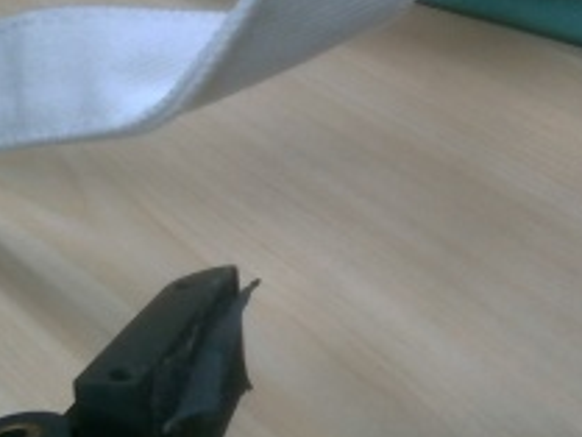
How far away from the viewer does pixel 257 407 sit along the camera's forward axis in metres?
0.141

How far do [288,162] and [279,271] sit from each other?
0.036 metres

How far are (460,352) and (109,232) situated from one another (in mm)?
103

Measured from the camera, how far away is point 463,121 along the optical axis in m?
0.175

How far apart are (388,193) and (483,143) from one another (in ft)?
0.103

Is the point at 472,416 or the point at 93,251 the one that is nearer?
the point at 472,416

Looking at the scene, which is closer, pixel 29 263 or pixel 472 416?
pixel 472 416

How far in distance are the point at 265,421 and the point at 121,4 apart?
0.549 feet

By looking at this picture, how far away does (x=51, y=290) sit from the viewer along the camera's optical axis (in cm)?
17.2

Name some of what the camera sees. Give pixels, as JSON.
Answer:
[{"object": "strap", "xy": [140, 45]}]

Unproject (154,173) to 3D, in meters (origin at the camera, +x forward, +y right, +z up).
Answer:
(0.188, -0.039, 0.013)

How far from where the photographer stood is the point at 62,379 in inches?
6.16

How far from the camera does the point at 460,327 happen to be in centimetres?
14.0

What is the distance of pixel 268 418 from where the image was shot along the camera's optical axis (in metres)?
0.139

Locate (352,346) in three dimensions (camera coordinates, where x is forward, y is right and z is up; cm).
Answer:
(14.4, 1.5, -3.1)

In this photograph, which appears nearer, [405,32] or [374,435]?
[374,435]

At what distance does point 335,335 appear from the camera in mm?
146

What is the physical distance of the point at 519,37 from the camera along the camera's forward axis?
0.620 feet
